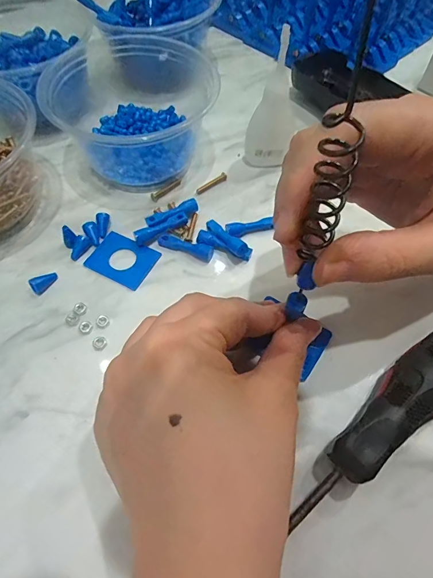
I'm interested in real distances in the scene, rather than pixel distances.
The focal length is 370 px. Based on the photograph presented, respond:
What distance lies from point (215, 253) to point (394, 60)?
285 millimetres

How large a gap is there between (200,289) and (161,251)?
0.125 feet

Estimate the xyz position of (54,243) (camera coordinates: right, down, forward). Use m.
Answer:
(-0.109, -0.031, 0.247)

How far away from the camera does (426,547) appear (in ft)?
0.537

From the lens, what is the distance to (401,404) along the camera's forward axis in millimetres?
172

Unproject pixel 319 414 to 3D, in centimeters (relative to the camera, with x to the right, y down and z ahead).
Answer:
(5.4, 6.6, 19.3)

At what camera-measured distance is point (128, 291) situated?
230mm

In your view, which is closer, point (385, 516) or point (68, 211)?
point (385, 516)

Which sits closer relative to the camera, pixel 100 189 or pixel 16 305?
pixel 16 305

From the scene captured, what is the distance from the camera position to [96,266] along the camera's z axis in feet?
0.783

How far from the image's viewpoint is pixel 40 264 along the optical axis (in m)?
0.239

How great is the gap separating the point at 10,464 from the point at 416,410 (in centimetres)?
19.5

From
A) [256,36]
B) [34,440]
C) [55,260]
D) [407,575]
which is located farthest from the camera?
[256,36]

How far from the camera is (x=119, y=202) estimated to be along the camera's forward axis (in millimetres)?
269

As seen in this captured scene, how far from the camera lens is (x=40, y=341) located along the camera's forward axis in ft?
0.690

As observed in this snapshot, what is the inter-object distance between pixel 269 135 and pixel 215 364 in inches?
7.59

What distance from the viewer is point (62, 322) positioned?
217mm

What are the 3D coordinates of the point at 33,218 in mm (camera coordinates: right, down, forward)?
(-129, -49, 258)

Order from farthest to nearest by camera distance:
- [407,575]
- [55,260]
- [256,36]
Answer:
[256,36]
[55,260]
[407,575]

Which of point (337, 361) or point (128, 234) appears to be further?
point (128, 234)

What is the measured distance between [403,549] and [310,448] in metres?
0.055

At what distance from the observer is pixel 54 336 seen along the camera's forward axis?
0.212m

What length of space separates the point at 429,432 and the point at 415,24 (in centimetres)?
39.4
